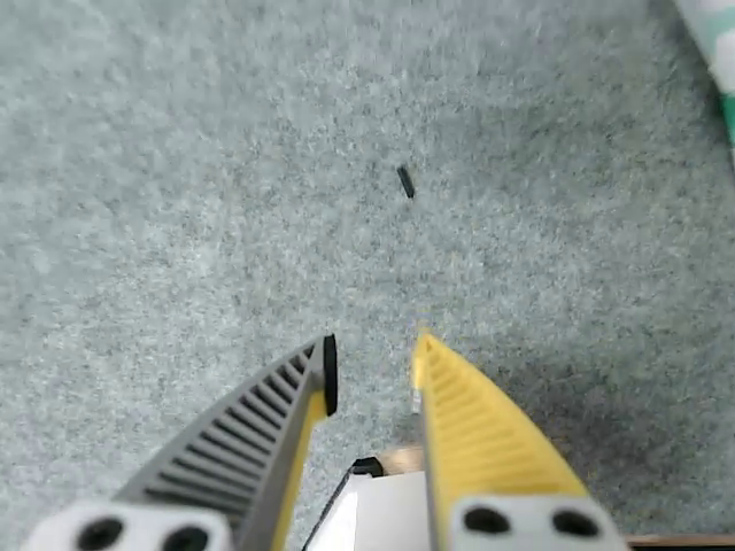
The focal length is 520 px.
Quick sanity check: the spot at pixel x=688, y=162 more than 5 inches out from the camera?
Yep.
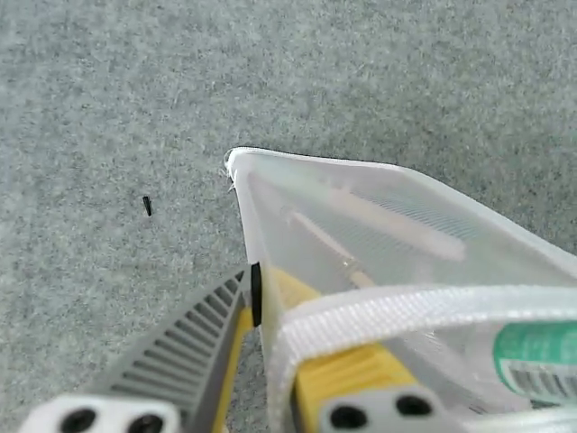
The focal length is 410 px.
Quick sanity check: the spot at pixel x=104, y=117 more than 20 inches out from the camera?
Nope.
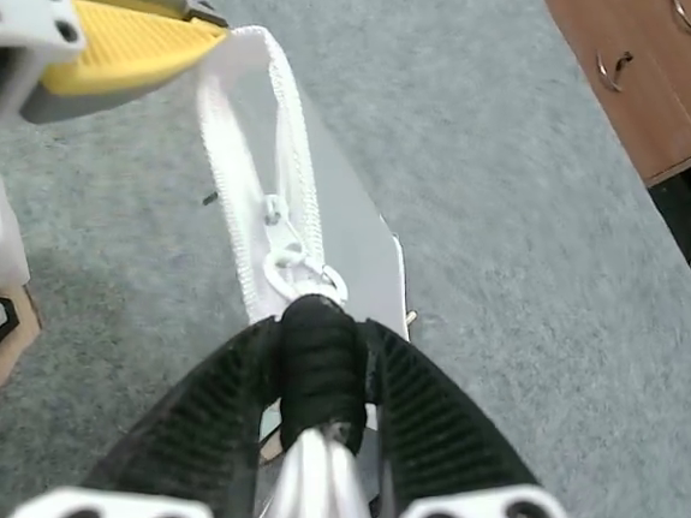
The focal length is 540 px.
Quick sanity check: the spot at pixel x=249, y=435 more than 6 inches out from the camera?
Nope.
